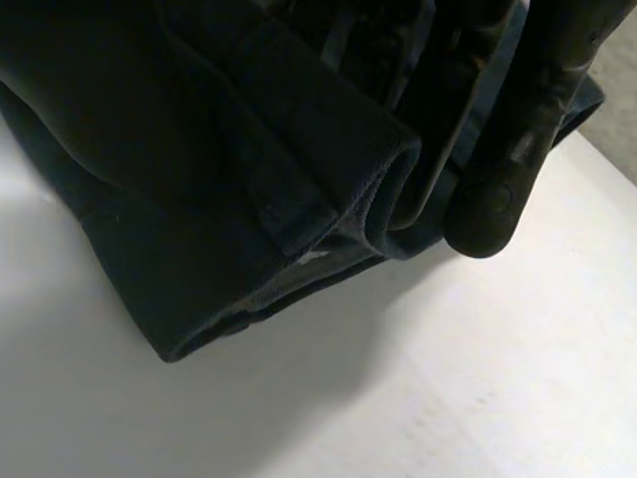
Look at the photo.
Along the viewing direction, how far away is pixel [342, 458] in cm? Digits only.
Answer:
13.0
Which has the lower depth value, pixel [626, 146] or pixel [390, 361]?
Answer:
pixel [390, 361]
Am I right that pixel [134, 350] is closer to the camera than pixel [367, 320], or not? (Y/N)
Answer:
Y.
